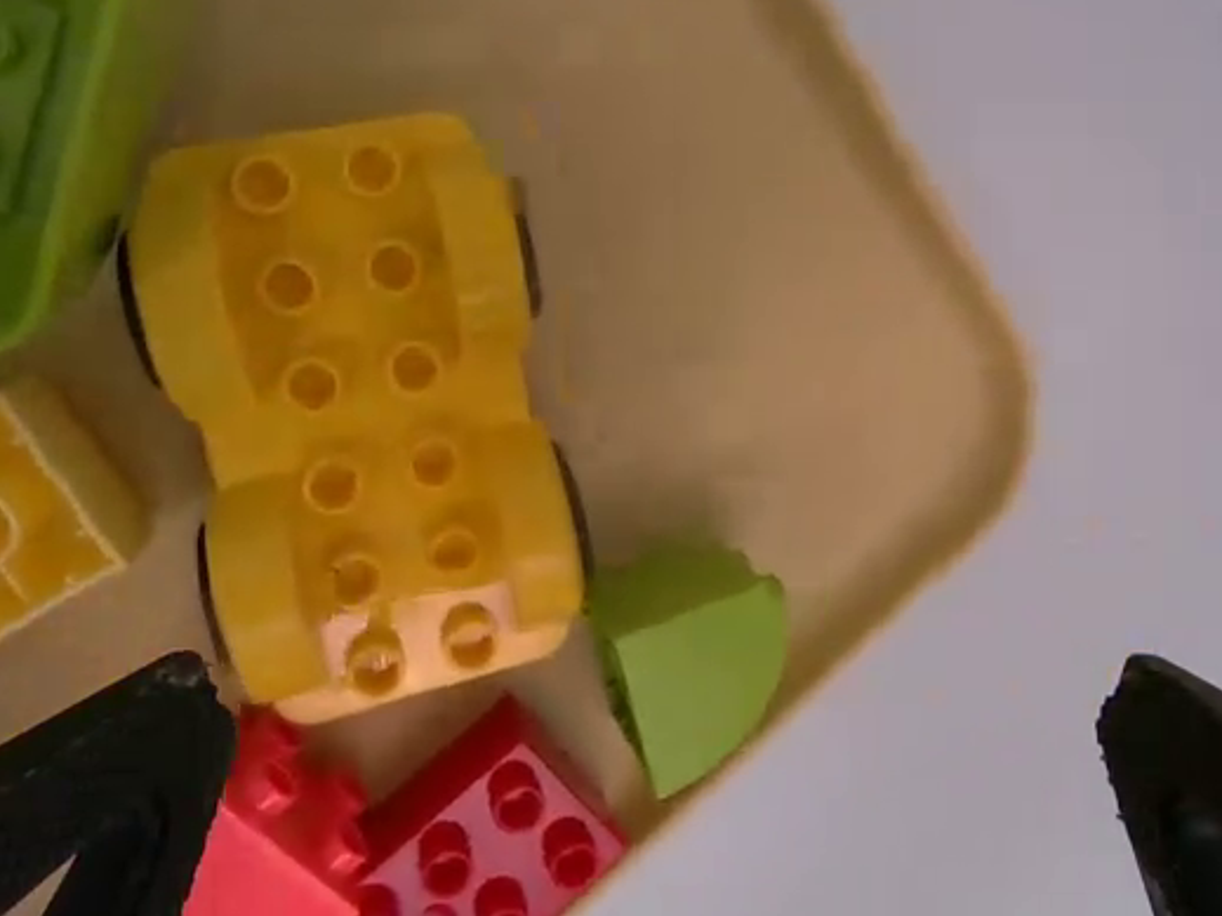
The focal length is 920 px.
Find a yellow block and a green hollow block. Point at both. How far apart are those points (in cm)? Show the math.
Yellow block: at (10, 512), depth ≈ 13.5 cm
Green hollow block: at (691, 625), depth ≈ 16.2 cm
Offset across the image ≈ 10.5 cm
Depth offset = 16.2 - 13.5 = 2.7 cm
Distance = sqrt(offset across the image^2 + depth offset^2) = sqrt(10.5^2 + 2.7^2) = 10.8 cm
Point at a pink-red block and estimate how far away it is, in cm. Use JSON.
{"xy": [497, 834], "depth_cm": 16.8}
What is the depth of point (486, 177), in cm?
14.7
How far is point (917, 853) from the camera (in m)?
0.218
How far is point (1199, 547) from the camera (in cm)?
23.5
